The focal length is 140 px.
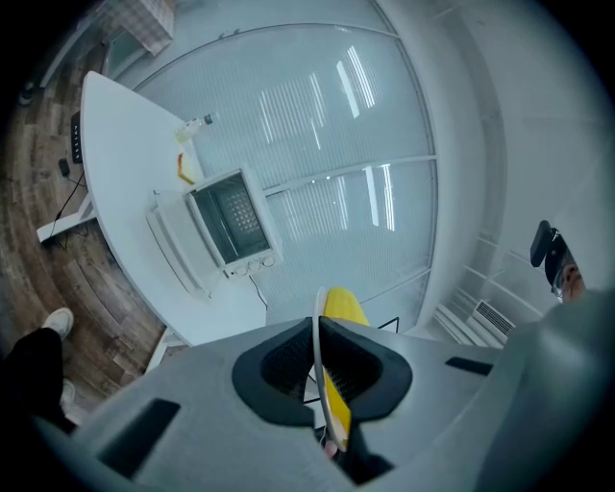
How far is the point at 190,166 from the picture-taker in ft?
1.717

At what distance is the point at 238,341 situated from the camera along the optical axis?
6.6 centimetres

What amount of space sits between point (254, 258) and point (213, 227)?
24.2cm

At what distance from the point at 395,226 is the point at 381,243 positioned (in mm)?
174

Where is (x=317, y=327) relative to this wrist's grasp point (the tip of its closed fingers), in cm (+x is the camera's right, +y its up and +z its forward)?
(-0.3, -0.5, -1.3)

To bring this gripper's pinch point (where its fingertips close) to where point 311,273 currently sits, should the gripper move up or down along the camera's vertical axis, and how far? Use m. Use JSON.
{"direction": "down", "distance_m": 0.136}

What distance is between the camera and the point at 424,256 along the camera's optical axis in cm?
118.7

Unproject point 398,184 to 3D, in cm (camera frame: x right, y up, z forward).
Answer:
(61.1, 42.9, 88.0)

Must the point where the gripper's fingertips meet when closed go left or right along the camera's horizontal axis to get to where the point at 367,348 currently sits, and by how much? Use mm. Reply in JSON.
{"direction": "right", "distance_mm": 20}

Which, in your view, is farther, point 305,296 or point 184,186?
point 305,296

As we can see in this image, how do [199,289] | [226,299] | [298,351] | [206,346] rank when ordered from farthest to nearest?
[226,299] → [199,289] → [298,351] → [206,346]

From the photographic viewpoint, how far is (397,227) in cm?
100.3

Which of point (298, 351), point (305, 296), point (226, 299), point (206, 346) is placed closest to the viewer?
point (206, 346)

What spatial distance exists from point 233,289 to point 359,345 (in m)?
0.731

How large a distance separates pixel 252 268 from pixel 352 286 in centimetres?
81.4

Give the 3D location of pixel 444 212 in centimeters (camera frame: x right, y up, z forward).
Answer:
(122.4, 30.7, 103.3)

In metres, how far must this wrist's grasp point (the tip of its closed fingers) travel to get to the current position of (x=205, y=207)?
0.665

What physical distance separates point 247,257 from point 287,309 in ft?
2.280

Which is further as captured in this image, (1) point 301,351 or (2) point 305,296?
(2) point 305,296

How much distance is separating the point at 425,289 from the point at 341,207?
1459 mm

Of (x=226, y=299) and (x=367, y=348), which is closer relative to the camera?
(x=367, y=348)

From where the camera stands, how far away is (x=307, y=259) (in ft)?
3.131

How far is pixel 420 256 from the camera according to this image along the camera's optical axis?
1.172m

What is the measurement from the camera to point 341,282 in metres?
1.077

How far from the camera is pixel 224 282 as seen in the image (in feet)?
1.951

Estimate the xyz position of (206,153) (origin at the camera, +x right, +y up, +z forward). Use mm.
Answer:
(-554, 494, 591)

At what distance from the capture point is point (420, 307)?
59.70 inches
